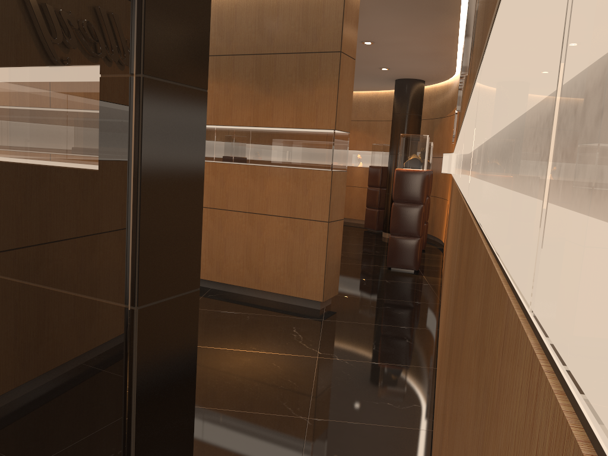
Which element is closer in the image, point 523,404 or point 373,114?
point 523,404

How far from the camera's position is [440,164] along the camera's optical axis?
11.0 meters

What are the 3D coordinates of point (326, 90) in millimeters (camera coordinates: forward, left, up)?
(5193, -220, 1355)

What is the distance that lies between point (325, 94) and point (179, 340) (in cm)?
350

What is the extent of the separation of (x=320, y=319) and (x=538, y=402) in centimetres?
497

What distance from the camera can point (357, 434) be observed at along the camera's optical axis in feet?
9.91

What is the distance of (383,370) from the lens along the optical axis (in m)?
3.98

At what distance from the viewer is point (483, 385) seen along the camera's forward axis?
0.55 m

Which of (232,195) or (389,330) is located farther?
(232,195)

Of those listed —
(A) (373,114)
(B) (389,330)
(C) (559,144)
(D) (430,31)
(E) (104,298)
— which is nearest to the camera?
(C) (559,144)

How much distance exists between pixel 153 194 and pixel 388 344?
10.1 feet

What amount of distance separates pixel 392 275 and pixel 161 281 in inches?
221

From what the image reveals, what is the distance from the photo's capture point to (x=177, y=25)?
206 cm

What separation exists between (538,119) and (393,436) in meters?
2.95

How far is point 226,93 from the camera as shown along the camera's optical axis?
5.70 meters

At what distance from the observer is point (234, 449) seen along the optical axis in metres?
2.79

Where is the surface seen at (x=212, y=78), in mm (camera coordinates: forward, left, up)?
(5760, 997, 1634)

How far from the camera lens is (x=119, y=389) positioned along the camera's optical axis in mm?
2020

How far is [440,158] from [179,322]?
9599 millimetres

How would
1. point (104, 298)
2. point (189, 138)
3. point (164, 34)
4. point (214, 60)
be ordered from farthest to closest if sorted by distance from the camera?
point (214, 60)
point (189, 138)
point (164, 34)
point (104, 298)

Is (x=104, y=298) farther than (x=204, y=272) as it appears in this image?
No

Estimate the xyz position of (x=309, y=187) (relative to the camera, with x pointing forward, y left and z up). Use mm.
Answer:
(5371, -51, 409)

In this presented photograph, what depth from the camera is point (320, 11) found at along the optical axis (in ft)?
16.9
